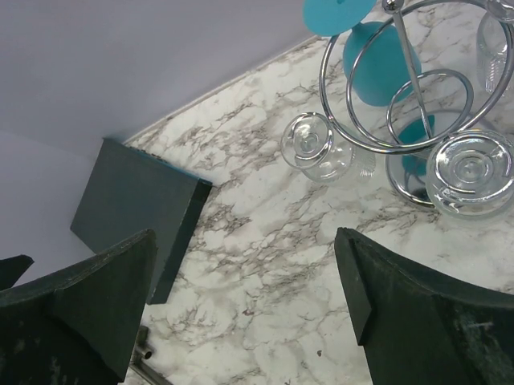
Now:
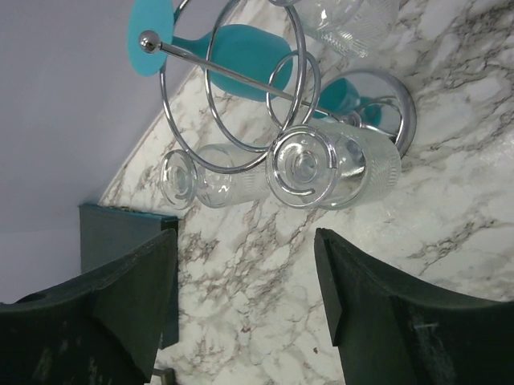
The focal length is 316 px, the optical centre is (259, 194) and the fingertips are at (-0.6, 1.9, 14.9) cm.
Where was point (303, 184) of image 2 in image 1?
[465, 184]
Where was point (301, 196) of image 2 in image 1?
[461, 193]
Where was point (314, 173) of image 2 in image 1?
[481, 177]
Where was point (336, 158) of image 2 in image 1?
[510, 169]
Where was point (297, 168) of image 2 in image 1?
[458, 169]
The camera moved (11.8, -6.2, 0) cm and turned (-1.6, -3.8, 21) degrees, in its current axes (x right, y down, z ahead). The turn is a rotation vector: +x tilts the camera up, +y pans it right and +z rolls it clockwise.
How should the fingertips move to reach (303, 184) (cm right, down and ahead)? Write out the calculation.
Match in image 1: (465, 184)
Lens distortion: small
Corrected for the turn = (465, 184) rotated by (1.6, 3.8, -21) degrees = (477, 94)
Parallax in x = 477 - 303 = 174 px
Pixels from centre = 477 - 259 = 218 px
Depth = (focal length × move right - pixels from centre × move ahead) / parallax = (316 × 11.8 - 218 × 0) / 174 = (3728.8 - 0) / 174 = 3728.8 / 174 = 21.4 cm
Right of the camera = (x - centre x) × depth / focal length = (303 - 259) × 21.4 / 316 = 3.0 cm
Down from the camera = (y - centre y) × depth / focal length = (184 - 194) × 21.4 / 316 = -0.7 cm
From the fingertips = (right, down, depth) - fingertips = (3.0, -0.7, 21.4) - (-0.6, 1.9, 14.9) = (3.6, -2.6, 6.5) cm
Is that point where the fingertips would close? no
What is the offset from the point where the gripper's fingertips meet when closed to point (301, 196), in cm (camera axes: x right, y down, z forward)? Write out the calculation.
Match in image 1: (461, 193)
Lens distortion: small
Corrected for the turn = (461, 193) rotated by (1.6, 3.8, -21) degrees = (476, 104)
Parallax in x = 476 - 301 = 175 px
Pixels from centre = 476 - 259 = 217 px
Depth = (focal length × move right - pixels from centre × move ahead) / parallax = (316 × 11.8 - 217 × 0) / 175 = (3728.8 - 0) / 175 = 3728.8 / 175 = 21.3 cm
Right of the camera = (x - centre x) × depth / focal length = (301 - 259) × 21.3 / 316 = 2.8 cm
Down from the camera = (y - centre y) × depth / focal length = (196 - 194) × 21.3 / 316 = 0.1 cm
From the fingertips = (right, down, depth) - fingertips = (2.8, 0.1, 21.3) - (-0.6, 1.9, 14.9) = (3.4, -1.8, 6.4) cm
Is that point where the fingertips would close? no
